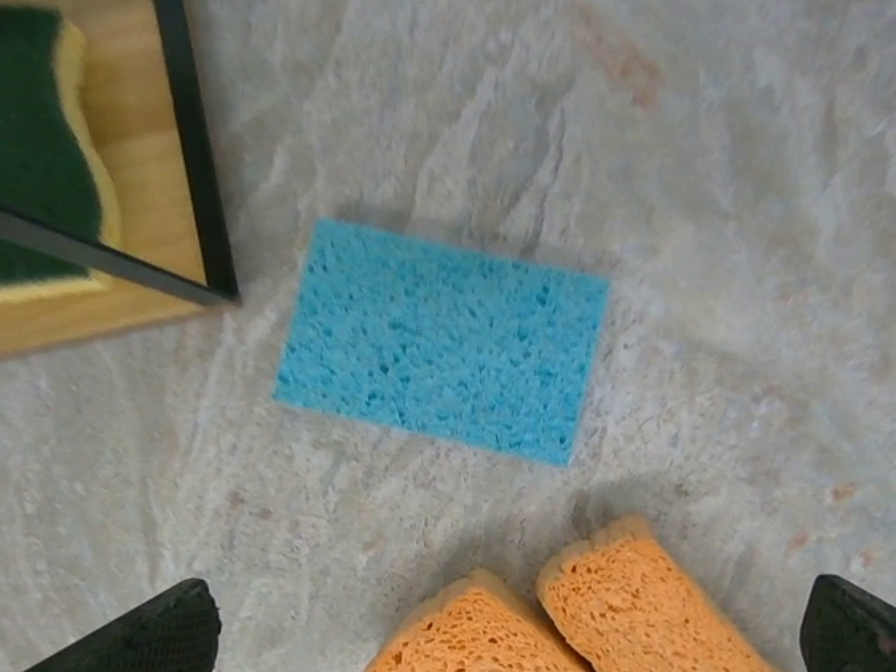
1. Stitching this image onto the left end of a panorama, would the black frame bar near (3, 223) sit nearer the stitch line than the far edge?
no
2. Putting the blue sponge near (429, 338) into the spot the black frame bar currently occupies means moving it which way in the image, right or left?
left
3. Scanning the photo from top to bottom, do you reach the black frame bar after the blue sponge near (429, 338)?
no
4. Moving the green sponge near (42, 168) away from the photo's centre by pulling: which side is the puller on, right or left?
left
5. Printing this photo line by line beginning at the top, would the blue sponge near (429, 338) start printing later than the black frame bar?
yes
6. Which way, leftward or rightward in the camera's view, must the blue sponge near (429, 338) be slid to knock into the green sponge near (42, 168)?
leftward
